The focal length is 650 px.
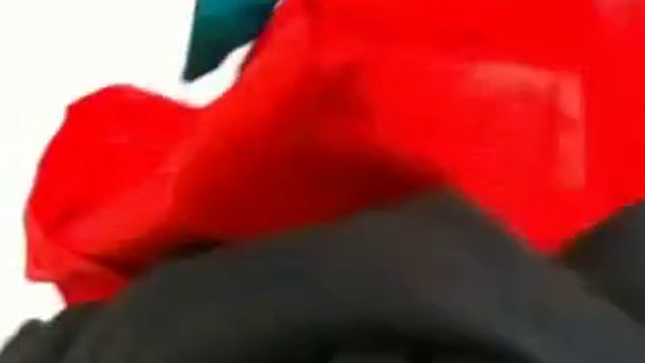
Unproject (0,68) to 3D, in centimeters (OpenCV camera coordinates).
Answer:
(-15.4, -5.4, 32.0)

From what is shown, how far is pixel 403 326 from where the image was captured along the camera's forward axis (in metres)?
0.084

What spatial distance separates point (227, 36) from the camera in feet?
0.720

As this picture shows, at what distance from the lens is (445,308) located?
0.274 feet

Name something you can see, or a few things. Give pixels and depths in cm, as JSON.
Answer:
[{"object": "black cloth", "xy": [358, 324], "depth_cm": 8.7}]

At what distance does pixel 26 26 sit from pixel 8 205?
8.9cm

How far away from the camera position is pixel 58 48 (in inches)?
12.18

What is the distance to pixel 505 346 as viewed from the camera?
81 mm

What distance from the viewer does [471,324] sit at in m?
0.082

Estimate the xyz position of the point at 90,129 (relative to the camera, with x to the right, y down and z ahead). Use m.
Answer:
(-0.083, -0.018, 0.236)

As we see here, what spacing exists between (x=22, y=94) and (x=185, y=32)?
0.089m

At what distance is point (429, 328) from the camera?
8.4 cm

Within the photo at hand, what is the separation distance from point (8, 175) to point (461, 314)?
0.270 meters

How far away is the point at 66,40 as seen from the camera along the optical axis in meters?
0.309
